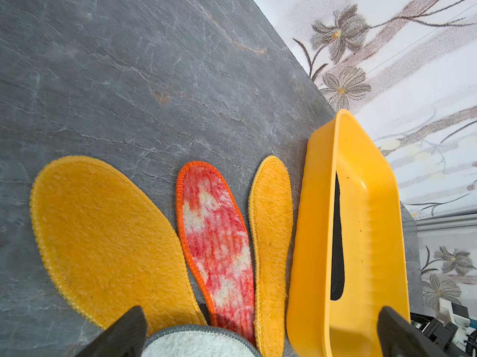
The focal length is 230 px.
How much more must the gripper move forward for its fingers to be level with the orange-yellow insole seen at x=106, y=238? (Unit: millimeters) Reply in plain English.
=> The remaining forward travel before the fingers are even with the orange-yellow insole seen at x=106, y=238 is 70 mm.
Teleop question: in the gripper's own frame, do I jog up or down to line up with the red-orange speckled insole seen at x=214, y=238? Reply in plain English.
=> In gripper coordinates, the vertical direction toward the red-orange speckled insole seen at x=214, y=238 is down.
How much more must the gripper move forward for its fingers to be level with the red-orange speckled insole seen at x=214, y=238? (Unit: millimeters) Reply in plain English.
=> The remaining forward travel before the fingers are even with the red-orange speckled insole seen at x=214, y=238 is 120 mm.
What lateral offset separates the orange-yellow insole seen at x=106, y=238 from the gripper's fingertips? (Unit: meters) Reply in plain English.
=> Centering the tool tip on the orange-yellow insole seen at x=106, y=238 calls for a sideways translation of 0.115 m to the left.
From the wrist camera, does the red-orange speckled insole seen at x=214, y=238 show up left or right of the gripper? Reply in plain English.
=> Aligning the TCP with the red-orange speckled insole seen at x=214, y=238 requires a shift to the left.
